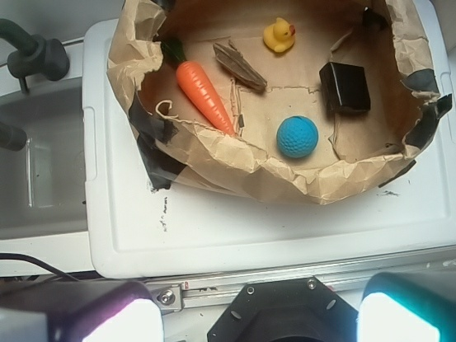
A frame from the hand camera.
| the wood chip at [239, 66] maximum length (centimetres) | 6.8 |
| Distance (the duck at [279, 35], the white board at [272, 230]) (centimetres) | 20.4 |
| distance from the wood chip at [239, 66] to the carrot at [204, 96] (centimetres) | 4.9 |
